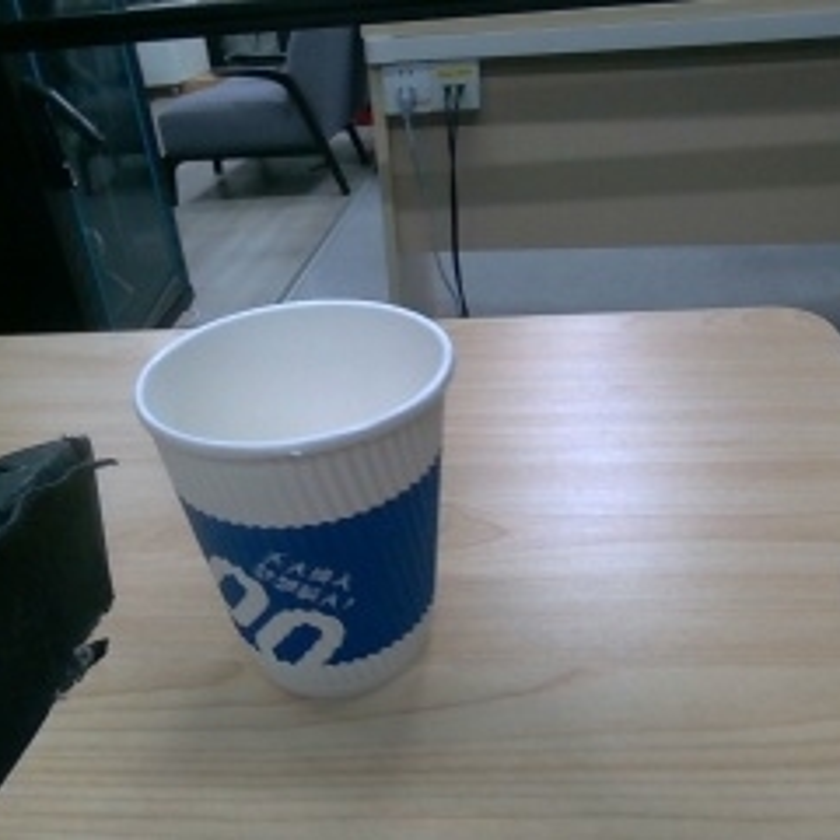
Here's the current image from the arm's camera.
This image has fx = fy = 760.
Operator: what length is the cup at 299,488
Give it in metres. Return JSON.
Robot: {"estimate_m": 0.109}
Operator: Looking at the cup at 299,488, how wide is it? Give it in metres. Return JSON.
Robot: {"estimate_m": 0.063}
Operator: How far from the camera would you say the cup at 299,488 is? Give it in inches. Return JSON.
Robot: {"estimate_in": 6.4}
